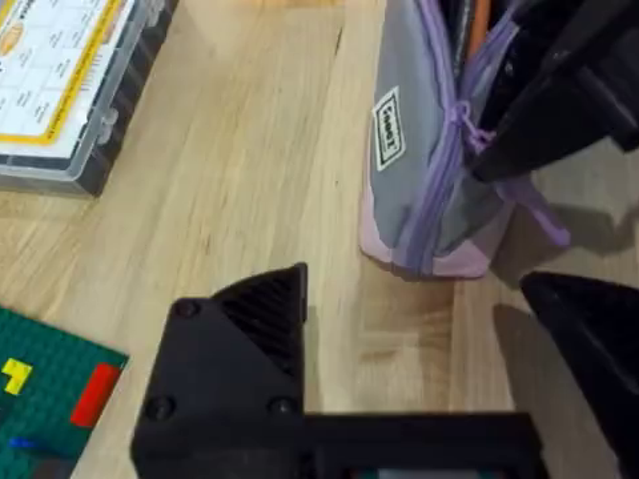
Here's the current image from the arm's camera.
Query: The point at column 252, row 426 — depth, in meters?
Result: 0.116 meters
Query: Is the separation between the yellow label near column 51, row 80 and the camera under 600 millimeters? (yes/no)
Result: yes
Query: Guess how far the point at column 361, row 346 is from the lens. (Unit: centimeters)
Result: 26.0 centimeters
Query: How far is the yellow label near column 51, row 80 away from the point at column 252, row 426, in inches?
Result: 12.0 inches
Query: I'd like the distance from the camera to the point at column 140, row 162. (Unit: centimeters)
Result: 33.2 centimeters
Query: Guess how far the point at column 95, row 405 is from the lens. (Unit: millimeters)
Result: 256 millimeters
